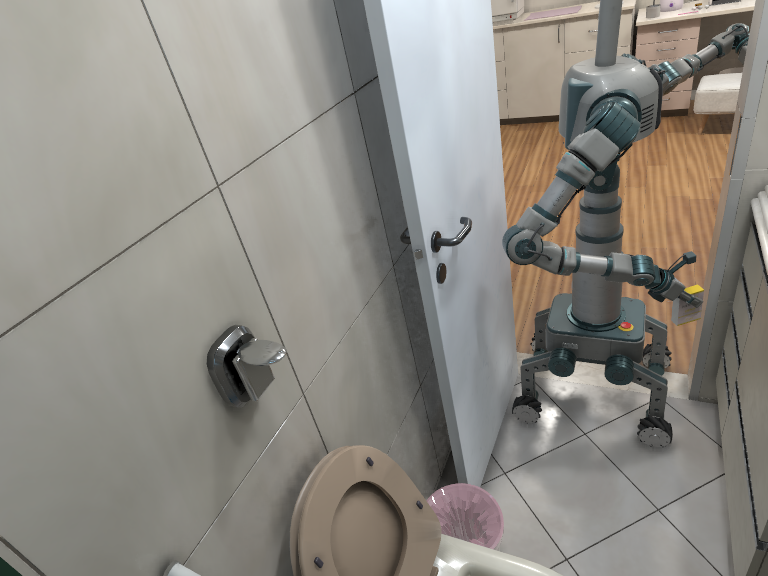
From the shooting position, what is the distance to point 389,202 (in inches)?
51.14

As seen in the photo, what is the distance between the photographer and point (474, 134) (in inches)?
54.31

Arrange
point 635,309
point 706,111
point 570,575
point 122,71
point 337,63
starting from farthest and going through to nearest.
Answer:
point 706,111
point 635,309
point 570,575
point 337,63
point 122,71

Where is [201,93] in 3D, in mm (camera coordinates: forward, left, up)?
(725, 262, 279)

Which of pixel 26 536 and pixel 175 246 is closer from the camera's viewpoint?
pixel 26 536

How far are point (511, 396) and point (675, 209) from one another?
5.842ft

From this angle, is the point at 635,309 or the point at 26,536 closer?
the point at 26,536

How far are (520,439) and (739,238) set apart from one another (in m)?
0.994

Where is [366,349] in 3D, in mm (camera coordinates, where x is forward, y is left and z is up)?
(1247, 43, -152)

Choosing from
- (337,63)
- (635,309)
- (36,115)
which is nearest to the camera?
(36,115)

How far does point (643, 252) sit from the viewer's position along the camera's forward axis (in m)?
2.738

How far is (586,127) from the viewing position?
48.13 inches

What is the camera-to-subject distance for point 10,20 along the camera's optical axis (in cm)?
50.3

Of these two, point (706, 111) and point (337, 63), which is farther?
point (706, 111)

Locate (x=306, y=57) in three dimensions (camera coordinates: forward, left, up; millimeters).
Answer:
(939, 144, 428)

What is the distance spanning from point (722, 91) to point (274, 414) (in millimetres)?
4002

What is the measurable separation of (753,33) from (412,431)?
4.617ft

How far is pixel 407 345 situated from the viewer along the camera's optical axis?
147.9 centimetres

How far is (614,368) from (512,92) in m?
3.569

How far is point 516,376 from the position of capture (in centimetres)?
216.0

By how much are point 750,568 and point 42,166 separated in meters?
1.587

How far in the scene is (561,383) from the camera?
210.7cm

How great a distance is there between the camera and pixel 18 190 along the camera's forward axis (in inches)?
20.52
